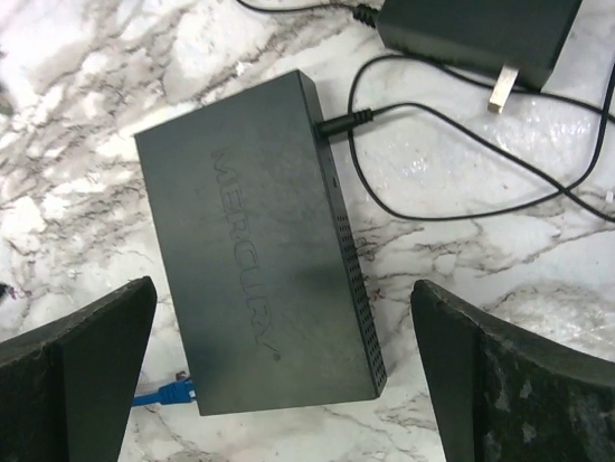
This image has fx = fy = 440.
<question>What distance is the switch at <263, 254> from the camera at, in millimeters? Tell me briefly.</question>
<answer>The switch at <263, 254> is at a depth of 216 millimeters.</answer>
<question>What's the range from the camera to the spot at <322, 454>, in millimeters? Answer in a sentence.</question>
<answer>The estimated depth of the spot at <322, 454> from the camera is 239 millimeters.</answer>
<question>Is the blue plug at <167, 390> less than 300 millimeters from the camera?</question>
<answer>yes</answer>
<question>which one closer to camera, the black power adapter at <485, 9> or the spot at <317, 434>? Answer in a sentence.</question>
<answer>In the depth comparison of the black power adapter at <485, 9> and the spot at <317, 434>, the closer one is the black power adapter at <485, 9>.</answer>
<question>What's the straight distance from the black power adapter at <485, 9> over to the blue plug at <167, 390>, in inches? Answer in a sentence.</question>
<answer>A straight line from the black power adapter at <485, 9> to the blue plug at <167, 390> would be 9.8 inches long.</answer>
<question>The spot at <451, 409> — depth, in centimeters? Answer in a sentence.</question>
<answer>In camera coordinates, the spot at <451, 409> has a depth of 11.3 centimeters.</answer>
